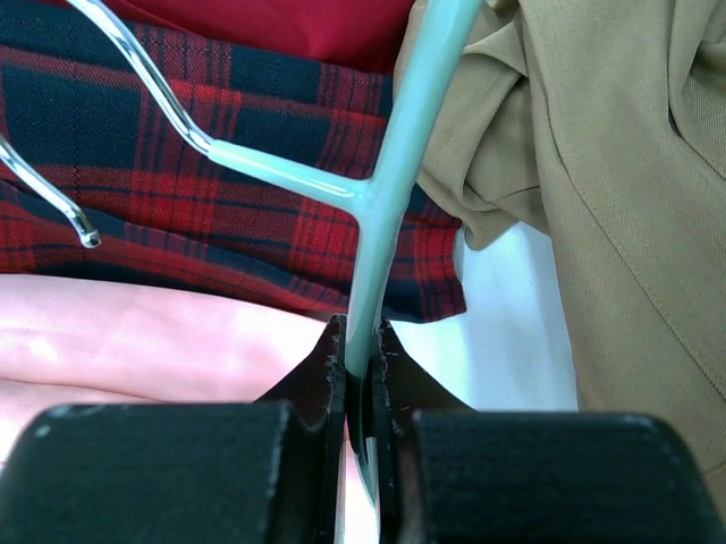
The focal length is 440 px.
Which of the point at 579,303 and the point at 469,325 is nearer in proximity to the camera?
the point at 579,303

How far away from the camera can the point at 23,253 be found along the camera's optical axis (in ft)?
0.717

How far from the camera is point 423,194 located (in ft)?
0.834

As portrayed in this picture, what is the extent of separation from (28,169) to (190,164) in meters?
0.063

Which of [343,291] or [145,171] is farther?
[343,291]

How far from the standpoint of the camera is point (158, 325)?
0.230 m

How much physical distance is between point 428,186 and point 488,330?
0.286 feet

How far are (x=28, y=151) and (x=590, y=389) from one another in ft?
0.876

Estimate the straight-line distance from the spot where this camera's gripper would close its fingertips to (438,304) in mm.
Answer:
118

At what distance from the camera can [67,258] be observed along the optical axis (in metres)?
0.230

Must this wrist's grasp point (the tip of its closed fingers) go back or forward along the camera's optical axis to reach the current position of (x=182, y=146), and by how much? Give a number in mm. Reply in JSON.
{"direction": "forward", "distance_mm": 48}

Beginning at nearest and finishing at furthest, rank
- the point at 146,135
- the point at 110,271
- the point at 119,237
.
the point at 146,135 < the point at 119,237 < the point at 110,271

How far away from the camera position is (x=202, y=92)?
0.184m

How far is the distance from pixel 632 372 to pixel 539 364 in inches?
1.71

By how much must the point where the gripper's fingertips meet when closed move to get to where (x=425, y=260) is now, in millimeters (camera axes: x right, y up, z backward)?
(37, 21, -113)

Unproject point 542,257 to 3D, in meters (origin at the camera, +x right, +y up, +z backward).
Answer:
(0.094, 0.004, -0.236)

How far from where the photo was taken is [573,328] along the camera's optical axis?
217 mm

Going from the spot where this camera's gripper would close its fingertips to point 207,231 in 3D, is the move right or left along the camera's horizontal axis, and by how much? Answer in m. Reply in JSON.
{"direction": "left", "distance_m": 0.081}

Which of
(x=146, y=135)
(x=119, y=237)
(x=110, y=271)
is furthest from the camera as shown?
(x=110, y=271)

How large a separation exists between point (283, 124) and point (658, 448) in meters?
0.202

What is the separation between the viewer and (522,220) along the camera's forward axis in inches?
9.15

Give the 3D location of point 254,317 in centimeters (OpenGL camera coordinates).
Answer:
(-6.5, -3.0, -25.6)

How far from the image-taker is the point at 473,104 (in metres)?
0.218

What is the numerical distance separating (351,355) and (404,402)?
0.032 m

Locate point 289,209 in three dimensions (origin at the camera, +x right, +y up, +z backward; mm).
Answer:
(-41, 31, -239)

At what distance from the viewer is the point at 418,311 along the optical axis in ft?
0.858
